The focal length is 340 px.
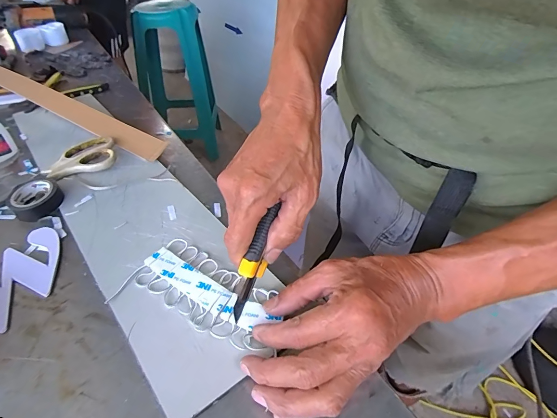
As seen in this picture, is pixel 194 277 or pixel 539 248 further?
pixel 194 277

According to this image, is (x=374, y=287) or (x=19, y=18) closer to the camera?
(x=374, y=287)

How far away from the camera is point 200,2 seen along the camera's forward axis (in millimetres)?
1905

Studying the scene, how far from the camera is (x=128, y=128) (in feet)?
1.683

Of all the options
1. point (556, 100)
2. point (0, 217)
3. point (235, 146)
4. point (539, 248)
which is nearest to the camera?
point (556, 100)

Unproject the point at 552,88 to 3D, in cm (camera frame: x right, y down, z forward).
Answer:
(16.7, -7.4, 22.7)

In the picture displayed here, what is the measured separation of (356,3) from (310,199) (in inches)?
6.82

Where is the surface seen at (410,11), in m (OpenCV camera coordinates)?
(0.094, -0.142, 0.257)

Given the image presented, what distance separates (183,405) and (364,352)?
0.132 meters

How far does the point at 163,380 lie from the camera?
0.253m

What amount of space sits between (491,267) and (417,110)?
0.422ft

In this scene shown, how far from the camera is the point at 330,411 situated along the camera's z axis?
0.716ft

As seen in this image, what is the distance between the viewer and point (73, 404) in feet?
0.782

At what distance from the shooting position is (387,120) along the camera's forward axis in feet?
1.017

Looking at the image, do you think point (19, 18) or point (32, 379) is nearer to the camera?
point (32, 379)

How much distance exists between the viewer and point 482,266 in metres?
0.266

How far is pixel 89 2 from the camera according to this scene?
1.177 m

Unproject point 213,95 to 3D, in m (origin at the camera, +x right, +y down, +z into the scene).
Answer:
(-0.353, -0.612, 1.815)

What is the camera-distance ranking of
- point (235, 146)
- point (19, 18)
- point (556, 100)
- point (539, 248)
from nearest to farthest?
point (556, 100) < point (539, 248) < point (19, 18) < point (235, 146)

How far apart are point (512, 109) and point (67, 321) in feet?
1.244

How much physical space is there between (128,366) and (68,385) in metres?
0.045

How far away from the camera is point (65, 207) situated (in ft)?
1.263

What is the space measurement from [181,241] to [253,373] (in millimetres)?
161
